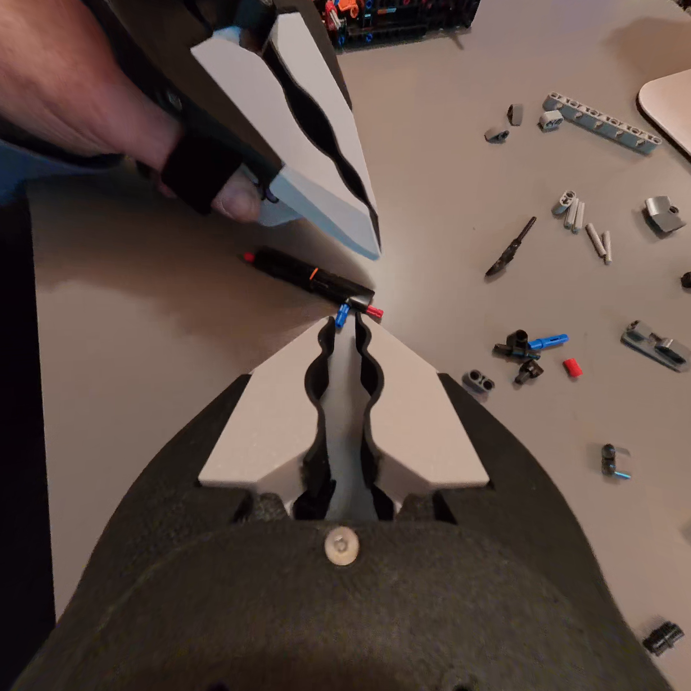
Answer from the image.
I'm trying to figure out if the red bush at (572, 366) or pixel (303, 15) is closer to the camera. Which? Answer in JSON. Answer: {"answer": "pixel (303, 15)"}
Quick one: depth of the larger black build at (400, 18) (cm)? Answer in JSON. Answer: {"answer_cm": 24.2}
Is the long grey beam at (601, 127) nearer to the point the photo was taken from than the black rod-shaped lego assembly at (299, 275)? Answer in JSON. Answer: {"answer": false}
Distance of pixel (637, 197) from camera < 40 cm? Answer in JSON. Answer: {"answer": true}
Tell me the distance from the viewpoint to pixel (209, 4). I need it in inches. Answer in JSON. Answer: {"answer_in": 3.8}
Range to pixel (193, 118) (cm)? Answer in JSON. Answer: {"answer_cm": 9.6}
